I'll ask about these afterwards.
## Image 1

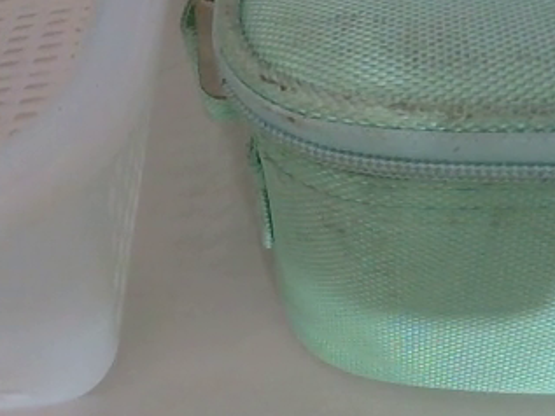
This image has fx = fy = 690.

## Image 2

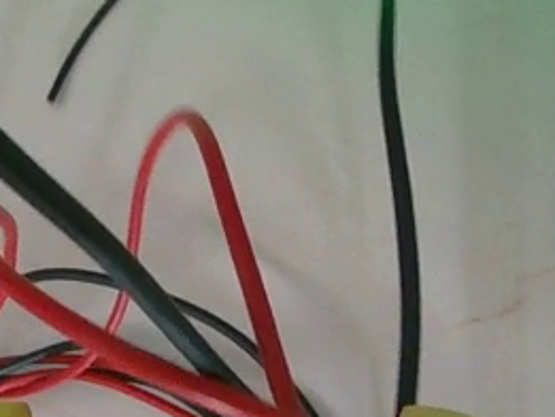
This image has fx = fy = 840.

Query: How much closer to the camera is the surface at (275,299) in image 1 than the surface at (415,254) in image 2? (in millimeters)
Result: 37 millimetres
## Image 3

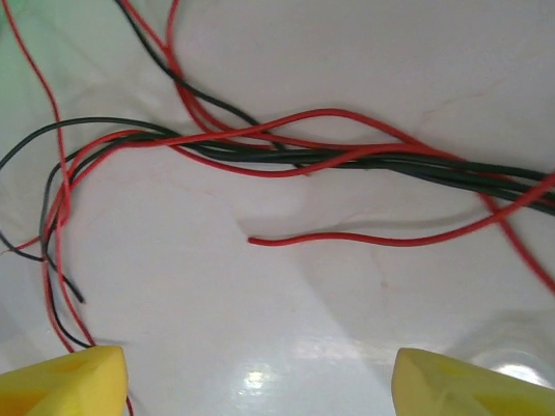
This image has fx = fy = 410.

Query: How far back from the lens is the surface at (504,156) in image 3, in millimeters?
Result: 159 millimetres
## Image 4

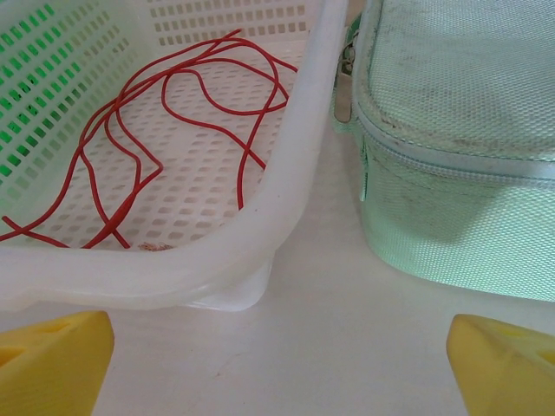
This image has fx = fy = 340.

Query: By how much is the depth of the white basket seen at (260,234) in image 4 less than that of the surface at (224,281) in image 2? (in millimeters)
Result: 164 millimetres
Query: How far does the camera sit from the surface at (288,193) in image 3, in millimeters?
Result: 206 millimetres
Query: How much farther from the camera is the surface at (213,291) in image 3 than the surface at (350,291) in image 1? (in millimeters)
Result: 90 millimetres
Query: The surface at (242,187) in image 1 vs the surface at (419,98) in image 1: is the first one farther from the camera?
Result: yes
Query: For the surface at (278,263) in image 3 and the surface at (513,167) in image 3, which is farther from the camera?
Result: the surface at (278,263) in image 3
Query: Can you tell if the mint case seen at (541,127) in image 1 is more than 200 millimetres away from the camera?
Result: no
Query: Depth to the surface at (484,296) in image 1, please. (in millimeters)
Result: 140 millimetres
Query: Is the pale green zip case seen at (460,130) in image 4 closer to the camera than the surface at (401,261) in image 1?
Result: yes
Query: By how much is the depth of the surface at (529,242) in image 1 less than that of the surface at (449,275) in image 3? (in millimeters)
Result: 48 millimetres
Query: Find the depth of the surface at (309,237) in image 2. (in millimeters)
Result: 247 millimetres
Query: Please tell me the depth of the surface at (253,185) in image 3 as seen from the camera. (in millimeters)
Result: 215 millimetres
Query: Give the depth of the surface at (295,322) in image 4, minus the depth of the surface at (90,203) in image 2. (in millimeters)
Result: -101 millimetres
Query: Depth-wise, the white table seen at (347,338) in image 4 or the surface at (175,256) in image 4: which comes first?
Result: the surface at (175,256) in image 4
